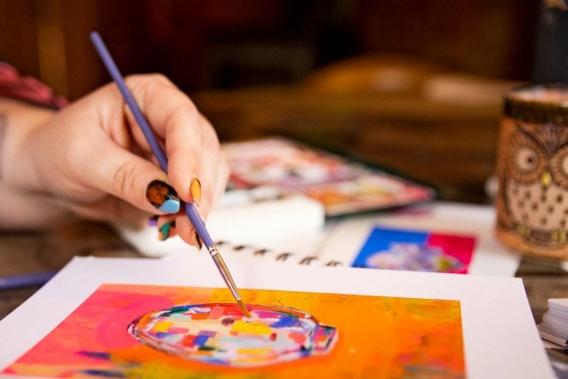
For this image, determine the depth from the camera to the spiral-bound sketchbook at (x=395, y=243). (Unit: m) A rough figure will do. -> Close to 0.59 metres.
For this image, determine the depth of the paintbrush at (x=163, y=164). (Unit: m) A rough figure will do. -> Close to 0.54 metres.
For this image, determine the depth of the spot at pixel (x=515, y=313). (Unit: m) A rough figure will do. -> Close to 0.46 metres.
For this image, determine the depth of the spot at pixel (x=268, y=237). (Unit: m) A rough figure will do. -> Close to 0.60 metres.
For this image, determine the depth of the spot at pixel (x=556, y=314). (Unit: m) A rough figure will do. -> Close to 0.47 metres.
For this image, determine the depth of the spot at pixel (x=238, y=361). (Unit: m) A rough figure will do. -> Close to 0.43 metres.
